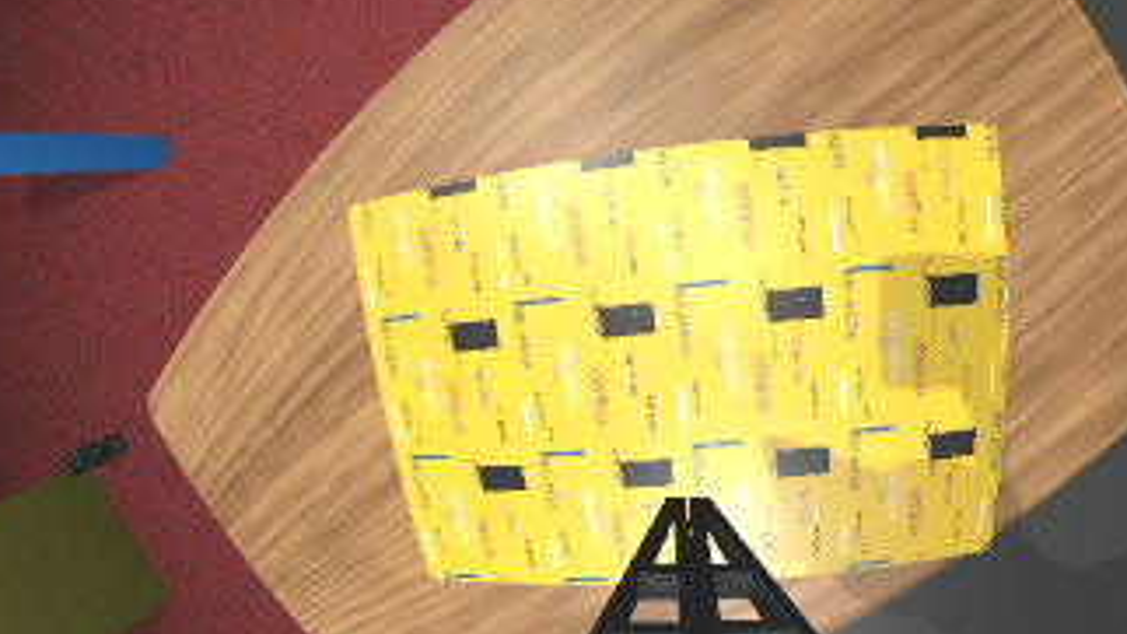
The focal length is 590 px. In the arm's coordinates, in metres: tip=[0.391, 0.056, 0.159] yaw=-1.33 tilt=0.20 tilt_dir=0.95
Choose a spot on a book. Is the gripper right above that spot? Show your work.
Book: at (698, 352)
Where the gripper would land: (701, 394)
Error right in the picture ≈ -0.002 m
Error up in the picture ≈ 0.015 m
Picture right, in the arm's axes = (cos(yaw), sin(yaw)) = (cos(-1.33), sin(-1.33)) = (0.238, -0.971)
Picture up, in the arm's axes = (-sin(yaw), cos(yaw)) = (0.971, 0.238)
Move = error right × picture right + error up × picture up = -0.002 × (0.238, -0.971) + 0.015 × (0.971, 0.238) = (0.014, 0.006) m
Goal = tip + move = (0.391, 0.056) + (0.014, 0.006) = (0.405, 0.062) m
Distance to move = √(0.014² + 0.006²) = 0.015 m
Lined up (within 0.02 m)? 0.015 < 0.02, so yes
